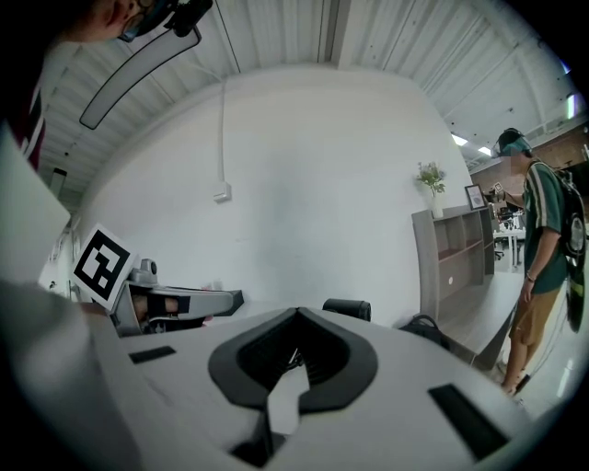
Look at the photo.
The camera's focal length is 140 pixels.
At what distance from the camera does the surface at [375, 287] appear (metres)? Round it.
0.63 m, roughly.
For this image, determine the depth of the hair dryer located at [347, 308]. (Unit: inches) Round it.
12 in or so.
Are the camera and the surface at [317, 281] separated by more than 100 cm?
no
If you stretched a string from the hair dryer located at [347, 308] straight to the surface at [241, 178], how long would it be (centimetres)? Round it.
That's roughly 74 cm.
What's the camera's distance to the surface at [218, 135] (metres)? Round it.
It's about 0.71 m away.
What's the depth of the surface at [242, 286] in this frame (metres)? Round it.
That's 0.65 m.
